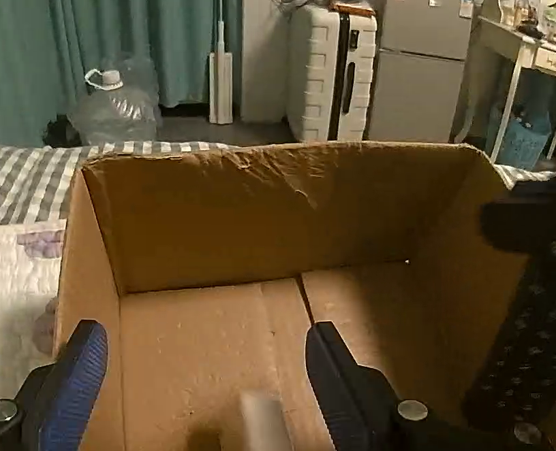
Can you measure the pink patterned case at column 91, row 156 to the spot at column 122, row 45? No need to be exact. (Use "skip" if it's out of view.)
skip

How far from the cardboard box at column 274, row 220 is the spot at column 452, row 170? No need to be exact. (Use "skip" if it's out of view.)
about 11 cm

